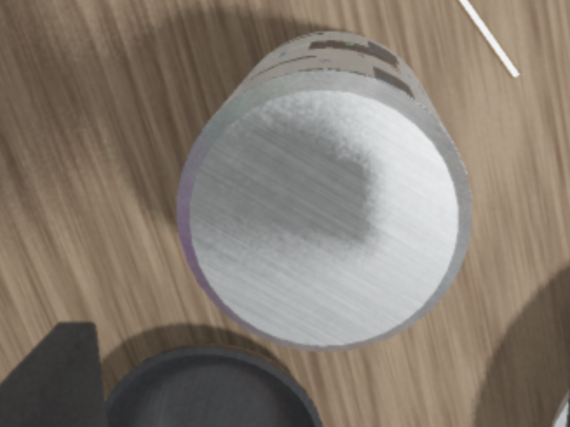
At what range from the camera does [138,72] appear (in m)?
0.298

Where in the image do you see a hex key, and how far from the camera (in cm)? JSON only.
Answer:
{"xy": [464, 6], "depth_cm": 27.9}

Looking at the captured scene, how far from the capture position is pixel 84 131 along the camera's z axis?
30.7cm

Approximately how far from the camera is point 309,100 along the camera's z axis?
0.185m

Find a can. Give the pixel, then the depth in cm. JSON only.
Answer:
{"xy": [325, 197], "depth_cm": 19.2}

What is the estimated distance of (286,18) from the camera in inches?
11.34
